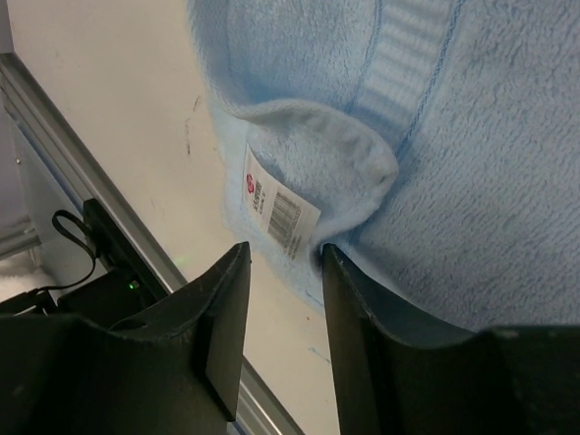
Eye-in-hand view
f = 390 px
Q1. how far ahead along the gripper direction is the blue towel at <417, 95>
Measure in mm. Return JSON.
A1. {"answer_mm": 20}

Q2. From the wrist camera, does the blue towel at <417, 95> show up left or right of the gripper? Return JSON.
A2. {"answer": "right"}

